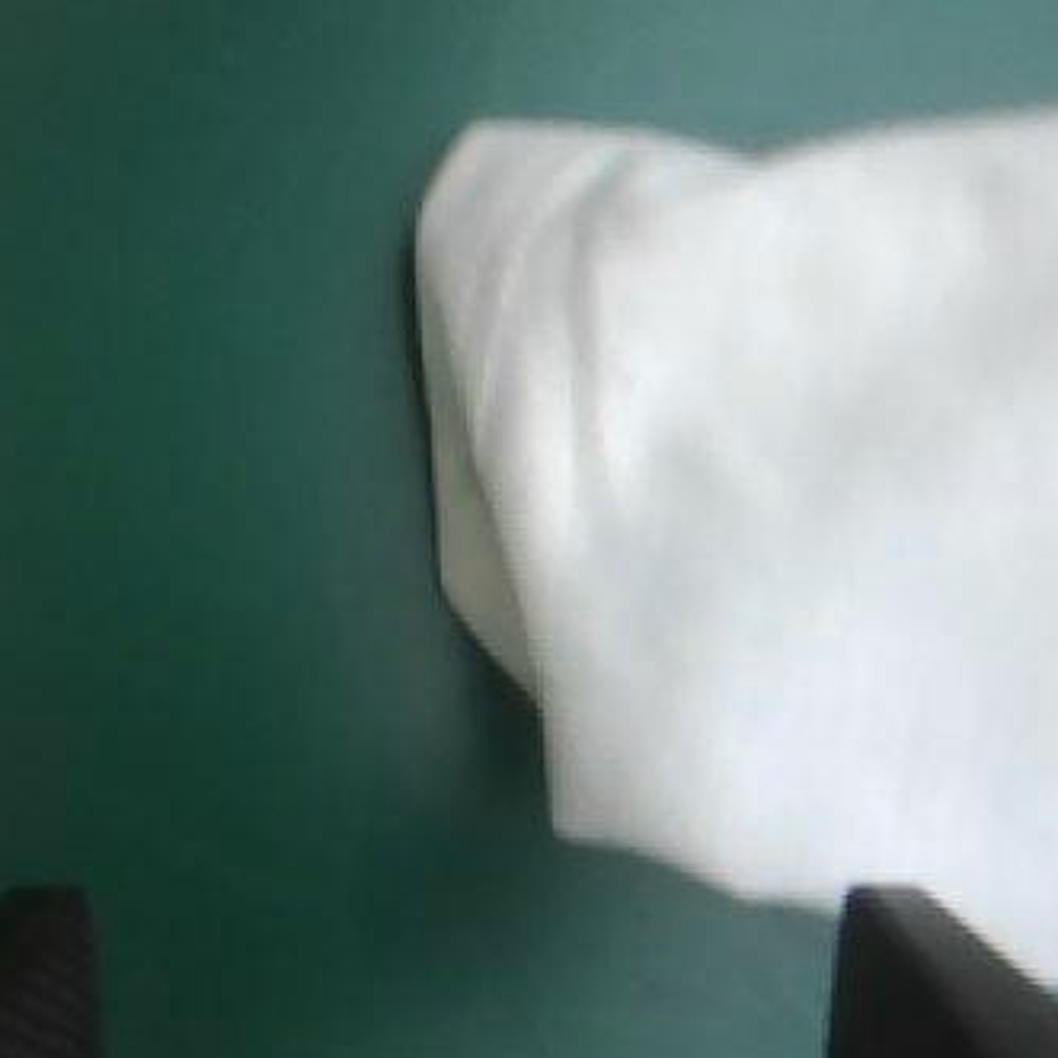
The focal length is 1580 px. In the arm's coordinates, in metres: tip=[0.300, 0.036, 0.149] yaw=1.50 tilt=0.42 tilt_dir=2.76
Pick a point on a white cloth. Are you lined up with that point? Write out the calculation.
White cloth: pixel (976, 509)
Spot straight below the gripper: (399, 870)
Gap right in the picture ≈ 0.064 m
Gap up in the picture ≈ 0.040 m
Picture right, in the arm's axes = (cos(yaw), sin(yaw)) = (cos(1.50), sin(1.50)) = (0.071, 0.997)
Picture up, in the arm's axes = (-sin(yaw), cos(yaw)) = (-0.997, 0.071)
Move = gap right × picture right + gap up × picture up = 0.064 × (0.071, 0.997) + 0.040 × (-0.997, 0.071) = (-0.035, 0.067) m
New position = tip + move = (0.300, 0.036) + (-0.035, 0.067) = (0.265, 0.103) m
Length of the move = √((-0.035)² + 0.067²) = 0.076 m
Lined up (within 0.02 m)? 0.076 ≥ 0.02, so no
